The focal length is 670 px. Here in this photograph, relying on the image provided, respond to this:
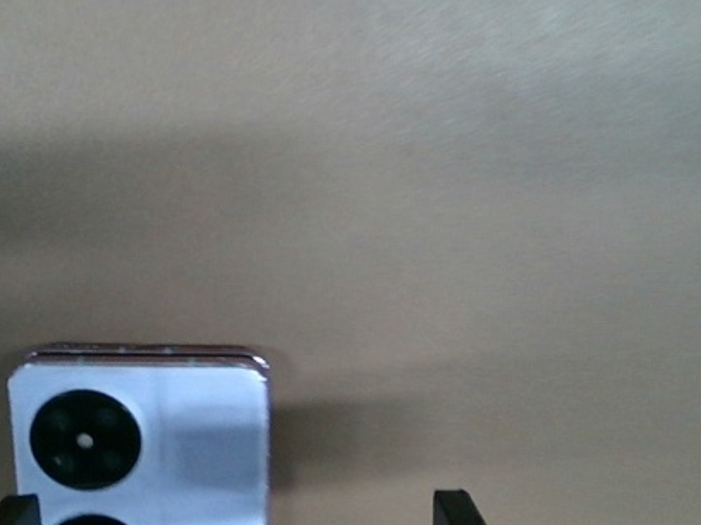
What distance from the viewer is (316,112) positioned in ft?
0.586

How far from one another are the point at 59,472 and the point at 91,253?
0.061 metres

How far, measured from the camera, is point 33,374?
0.560 ft

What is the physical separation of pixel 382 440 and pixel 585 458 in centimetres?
6.4

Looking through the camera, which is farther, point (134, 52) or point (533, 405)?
point (533, 405)

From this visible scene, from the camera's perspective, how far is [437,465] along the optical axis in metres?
0.208

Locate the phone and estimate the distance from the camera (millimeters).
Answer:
[160, 484], 182 millimeters

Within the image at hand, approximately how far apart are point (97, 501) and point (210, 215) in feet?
0.285

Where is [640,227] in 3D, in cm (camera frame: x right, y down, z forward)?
(8.1, -1.0, 19.6)

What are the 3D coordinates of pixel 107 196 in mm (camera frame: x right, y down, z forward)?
(-67, -18, 178)

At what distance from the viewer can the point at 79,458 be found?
0.175 meters

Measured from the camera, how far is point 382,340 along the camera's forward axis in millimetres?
196

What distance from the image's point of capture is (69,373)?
17.2cm

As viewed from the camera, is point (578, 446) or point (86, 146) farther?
point (578, 446)

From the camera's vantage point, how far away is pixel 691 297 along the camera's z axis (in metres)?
0.203

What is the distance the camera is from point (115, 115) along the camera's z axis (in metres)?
0.173

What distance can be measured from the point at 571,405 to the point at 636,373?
0.021 m
